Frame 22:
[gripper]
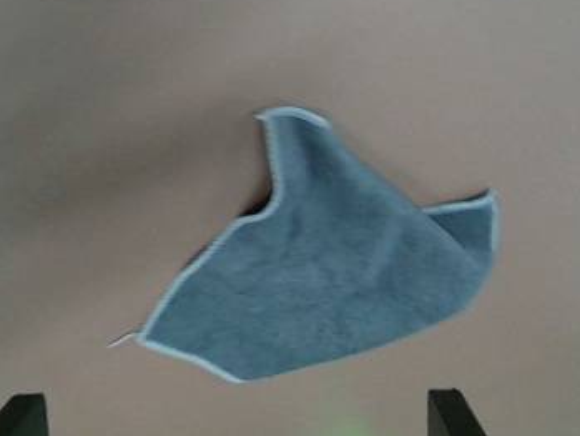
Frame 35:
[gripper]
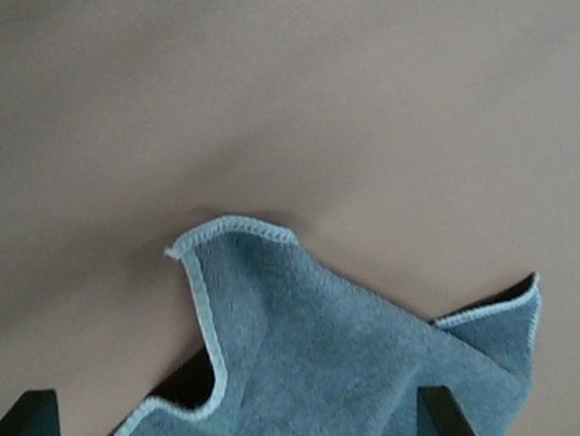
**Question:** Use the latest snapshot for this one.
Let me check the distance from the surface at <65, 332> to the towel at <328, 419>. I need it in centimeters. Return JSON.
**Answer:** {"value_cm": 13.1}

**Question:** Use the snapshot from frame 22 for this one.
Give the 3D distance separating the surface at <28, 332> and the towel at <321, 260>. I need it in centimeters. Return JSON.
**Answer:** {"value_cm": 21.3}

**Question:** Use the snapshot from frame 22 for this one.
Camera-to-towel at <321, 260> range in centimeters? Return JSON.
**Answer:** {"value_cm": 46.6}

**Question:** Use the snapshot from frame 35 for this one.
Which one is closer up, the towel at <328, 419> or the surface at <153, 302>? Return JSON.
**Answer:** {"value": "surface at <153, 302>"}

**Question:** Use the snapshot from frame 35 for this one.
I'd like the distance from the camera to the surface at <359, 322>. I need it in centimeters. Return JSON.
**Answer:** {"value_cm": 26.8}

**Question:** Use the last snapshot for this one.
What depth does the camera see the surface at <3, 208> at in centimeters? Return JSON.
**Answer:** {"value_cm": 19.5}

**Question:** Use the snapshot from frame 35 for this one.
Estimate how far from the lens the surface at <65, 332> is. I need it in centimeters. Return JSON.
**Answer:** {"value_cm": 23.2}

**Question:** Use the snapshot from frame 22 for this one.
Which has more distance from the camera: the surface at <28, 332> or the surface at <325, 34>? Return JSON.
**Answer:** {"value": "surface at <28, 332>"}

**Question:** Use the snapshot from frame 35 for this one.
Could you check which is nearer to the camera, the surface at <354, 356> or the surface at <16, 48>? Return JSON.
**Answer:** {"value": "surface at <16, 48>"}

